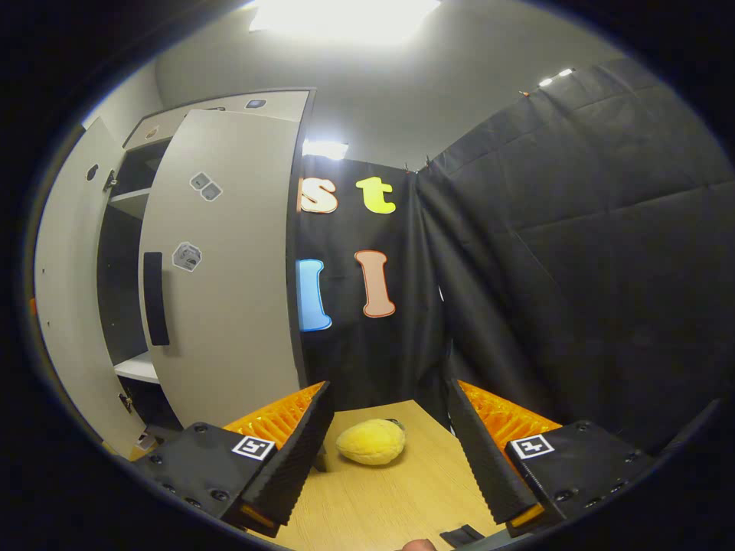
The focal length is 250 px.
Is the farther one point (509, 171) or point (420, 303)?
point (420, 303)

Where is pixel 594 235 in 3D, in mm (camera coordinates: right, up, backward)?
(560, 121, -405)

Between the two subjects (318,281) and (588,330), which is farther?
(318,281)

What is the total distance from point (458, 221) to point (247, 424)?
1048 mm

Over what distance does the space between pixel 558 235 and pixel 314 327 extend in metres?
0.852

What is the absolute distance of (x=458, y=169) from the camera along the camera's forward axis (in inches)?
36.48

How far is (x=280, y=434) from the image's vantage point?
8.1 centimetres

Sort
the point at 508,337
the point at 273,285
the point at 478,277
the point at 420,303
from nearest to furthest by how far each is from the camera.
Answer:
the point at 273,285
the point at 508,337
the point at 478,277
the point at 420,303

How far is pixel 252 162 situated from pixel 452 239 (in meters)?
0.901

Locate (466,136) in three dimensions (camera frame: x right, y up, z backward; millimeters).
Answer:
(415, 698, -845)

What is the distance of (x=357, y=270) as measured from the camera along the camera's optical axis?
0.975 metres

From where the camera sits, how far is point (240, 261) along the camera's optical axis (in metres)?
0.344

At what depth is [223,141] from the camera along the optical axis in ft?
1.022

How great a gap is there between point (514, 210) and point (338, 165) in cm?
90.4

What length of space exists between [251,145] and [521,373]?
1.020 meters

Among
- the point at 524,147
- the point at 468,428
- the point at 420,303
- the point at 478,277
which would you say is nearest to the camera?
the point at 468,428

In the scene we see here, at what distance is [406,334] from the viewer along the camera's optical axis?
3.272ft

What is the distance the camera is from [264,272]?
1.198 ft

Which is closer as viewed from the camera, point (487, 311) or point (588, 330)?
point (588, 330)

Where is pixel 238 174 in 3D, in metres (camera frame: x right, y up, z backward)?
(-0.219, 0.191, -0.335)

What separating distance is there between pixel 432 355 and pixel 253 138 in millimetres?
1057

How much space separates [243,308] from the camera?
34.5cm

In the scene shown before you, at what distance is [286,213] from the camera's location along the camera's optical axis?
38.8cm
